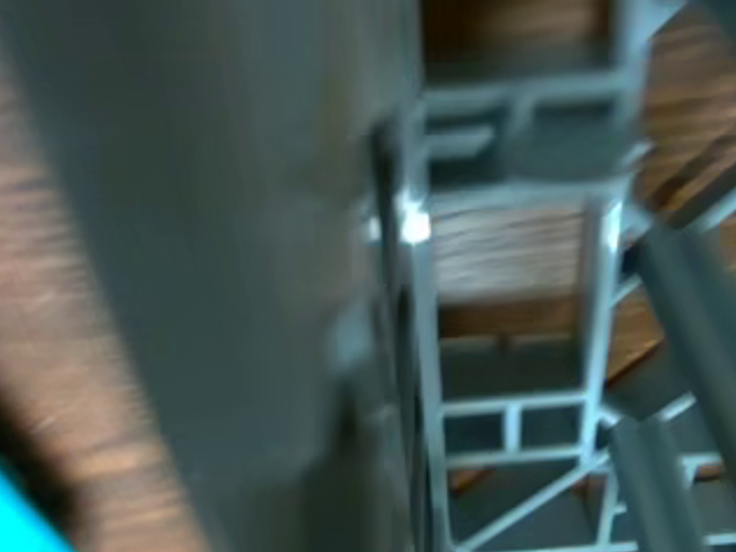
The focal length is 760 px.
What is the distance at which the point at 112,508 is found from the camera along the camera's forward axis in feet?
0.71

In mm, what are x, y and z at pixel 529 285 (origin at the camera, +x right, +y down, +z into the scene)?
(36, 2, 164)

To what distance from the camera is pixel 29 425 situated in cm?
19.6

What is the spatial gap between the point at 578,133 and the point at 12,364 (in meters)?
0.14

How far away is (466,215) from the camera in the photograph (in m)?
0.15

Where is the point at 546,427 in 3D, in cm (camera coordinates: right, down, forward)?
(4.2, 3.6, 17.3)

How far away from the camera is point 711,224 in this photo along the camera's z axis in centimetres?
15.1

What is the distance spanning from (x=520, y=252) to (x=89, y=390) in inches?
4.26

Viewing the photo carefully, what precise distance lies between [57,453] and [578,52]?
0.528 feet

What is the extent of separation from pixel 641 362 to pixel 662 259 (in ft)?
0.12

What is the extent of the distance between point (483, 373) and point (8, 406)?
0.379 ft

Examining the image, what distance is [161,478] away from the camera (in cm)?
20.8

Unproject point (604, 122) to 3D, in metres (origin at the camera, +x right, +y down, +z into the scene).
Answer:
(0.042, -0.027, 0.133)

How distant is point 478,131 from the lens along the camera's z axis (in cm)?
13.5

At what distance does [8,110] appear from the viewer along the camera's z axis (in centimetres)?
14.4

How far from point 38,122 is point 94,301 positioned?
0.148 feet

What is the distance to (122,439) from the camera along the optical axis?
199 mm

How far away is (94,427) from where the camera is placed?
0.20m
